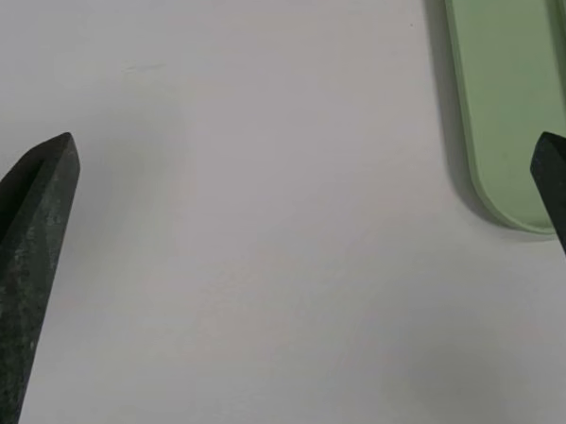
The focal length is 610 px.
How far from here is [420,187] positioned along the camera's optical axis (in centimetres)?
30.3

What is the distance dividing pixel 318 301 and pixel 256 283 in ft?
0.100

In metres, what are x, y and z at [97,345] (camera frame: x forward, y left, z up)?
(0.269, 0.082, -0.059)

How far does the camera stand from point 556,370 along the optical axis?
0.304 m

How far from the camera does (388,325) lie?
0.293 meters

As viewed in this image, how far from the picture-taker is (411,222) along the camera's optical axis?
0.300 m

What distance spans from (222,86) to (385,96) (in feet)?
0.267

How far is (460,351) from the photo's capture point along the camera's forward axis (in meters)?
0.297

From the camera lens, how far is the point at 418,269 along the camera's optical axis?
0.978 feet

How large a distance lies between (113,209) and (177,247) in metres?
0.034

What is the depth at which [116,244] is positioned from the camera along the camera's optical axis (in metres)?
0.275

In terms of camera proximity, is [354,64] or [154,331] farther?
[354,64]

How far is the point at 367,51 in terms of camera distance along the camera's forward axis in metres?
0.305

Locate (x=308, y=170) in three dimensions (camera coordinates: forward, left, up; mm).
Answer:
(294, -12, 20)

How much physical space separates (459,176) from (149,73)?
16.0 cm

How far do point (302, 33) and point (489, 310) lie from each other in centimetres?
16.3

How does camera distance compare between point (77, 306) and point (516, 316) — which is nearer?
point (77, 306)

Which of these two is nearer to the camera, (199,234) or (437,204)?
(199,234)

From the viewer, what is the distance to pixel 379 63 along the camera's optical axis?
12.03 inches

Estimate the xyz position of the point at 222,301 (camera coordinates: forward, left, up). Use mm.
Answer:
(281, 28, -41)

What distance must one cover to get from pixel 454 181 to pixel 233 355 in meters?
0.136
